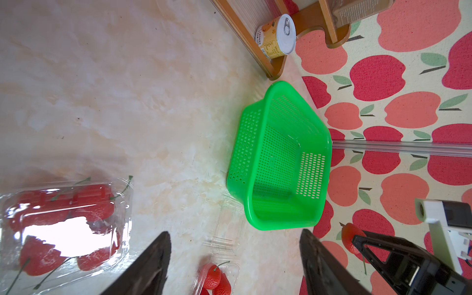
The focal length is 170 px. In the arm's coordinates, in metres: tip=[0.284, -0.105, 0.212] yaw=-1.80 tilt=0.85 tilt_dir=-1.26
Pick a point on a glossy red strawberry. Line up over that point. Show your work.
Glossy red strawberry: at (349, 230)
Where the gripper would land: (136, 175)
Error right in the image ≈ 0.275 m
Error up in the image ≈ -0.104 m
Image right, in the arm's axes = (cos(yaw), sin(yaw)) = (cos(-1.80), sin(-1.80)) = (-0.227, -0.974)
Image up, in the arm's axes = (-sin(yaw), cos(yaw)) = (0.974, -0.227)
Move = error right · image right + error up · image up = 0.275 · (-0.227, -0.974) + (-0.104) · (0.974, -0.227) = (-0.164, -0.244) m
Goal = tip + move = (0.284, -0.105) + (-0.164, -0.244) = (0.120, -0.349) m
Distance to move = √((-0.164)² + (-0.244)²) = 0.294 m
Lined up already (within 0.02 m)? 0.294 ≥ 0.02, so no
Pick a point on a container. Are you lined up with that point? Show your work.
Container: at (281, 160)
Where the gripper would land: (136, 175)
Error right in the image ≈ 0.383 m
Error up in the image ≈ -0.021 m, ignoring height (the point only appears above the landing spot because of the viewpoint)
Image right, in the arm's axes = (cos(yaw), sin(yaw)) = (cos(-1.80), sin(-1.80)) = (-0.227, -0.974)
Image up, in the arm's axes = (-sin(yaw), cos(yaw)) = (0.974, -0.227)
Move = error right · image right + error up · image up = 0.383 · (-0.227, -0.974) + (-0.021) · (0.974, -0.227) = (-0.107, -0.368) m
Goal = tip + move = (0.284, -0.105) + (-0.107, -0.368) = (0.177, -0.473) m
Distance to move = √((-0.107)² + (-0.368)²) = 0.383 m
Lined up (within 0.02 m)? 0.383 ≥ 0.02, so no
